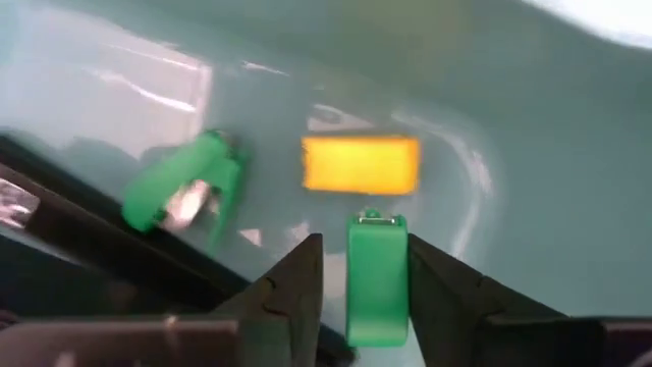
(1) How wide does the hand have to open to take the small green stapler at (376, 275)?
Solution: About 0.7 in.
(2) distance camera the small green stapler at (376, 275)
Solution: About 3.6 in.
(3) Need the small green stapler at (376, 275)'s length.
Solution: About 1.5 in.
